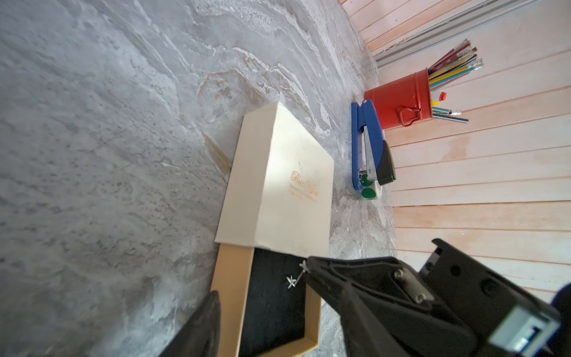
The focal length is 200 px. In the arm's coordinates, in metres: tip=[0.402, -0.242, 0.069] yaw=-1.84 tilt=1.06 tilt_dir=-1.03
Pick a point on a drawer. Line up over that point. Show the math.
Drawer: pixel (233, 293)
Spot straight below the gripper: (247, 287)
Gap right in the picture ≈ -0.005 m
Gap up in the picture ≈ -0.004 m
Picture right, in the arm's axes = (cos(yaw), sin(yaw)) = (cos(-1.84), sin(-1.84)) = (-0.266, -0.964)
Picture up, in the arm's axes = (-sin(yaw), cos(yaw)) = (0.964, -0.266)
Move = gap right · picture right + gap up · picture up = -0.005 · (-0.266, -0.964) + (-0.004) · (0.964, -0.266) = (-0.003, 0.006) m
Target = tip + move = (0.402, -0.242) + (-0.003, 0.006) = (0.399, -0.236) m
Distance to move = √((-0.003)² + 0.006²) = 0.007 m
Lined up already (within 0.02 m)? 0.007 < 0.02, so yes
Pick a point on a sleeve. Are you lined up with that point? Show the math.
Sleeve: pixel (277, 186)
Spot straight below the gripper: (247, 287)
Gap right in the picture ≈ 0.014 m
Gap up in the picture ≈ 0.054 m
Picture right, in the arm's axes = (cos(yaw), sin(yaw)) = (cos(-1.84), sin(-1.84)) = (-0.266, -0.964)
Picture up, in the arm's axes = (-sin(yaw), cos(yaw)) = (0.964, -0.266)
Move = gap right · picture right + gap up · picture up = 0.014 · (-0.266, -0.964) + 0.054 · (0.964, -0.266) = (0.048, -0.028) m
Target = tip + move = (0.402, -0.242) + (0.048, -0.028) = (0.450, -0.270) m
Distance to move = √(0.048² + (-0.028)²) = 0.056 m
Lined up (within 0.02 m)? 0.056 ≥ 0.02, so no
